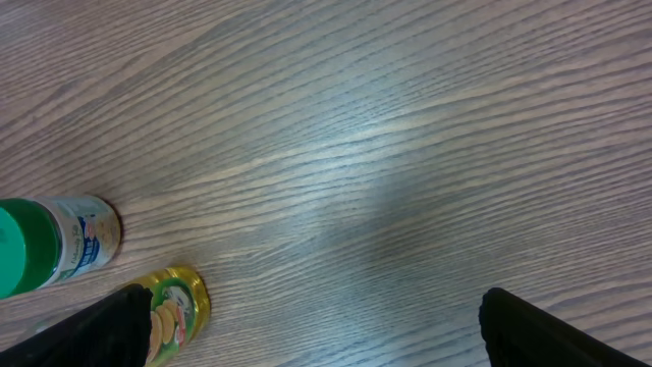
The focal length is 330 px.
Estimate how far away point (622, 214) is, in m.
0.235
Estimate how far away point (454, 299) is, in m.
0.252
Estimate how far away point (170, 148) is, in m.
0.282
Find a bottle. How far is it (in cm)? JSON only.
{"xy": [59, 230], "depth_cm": 22.9}
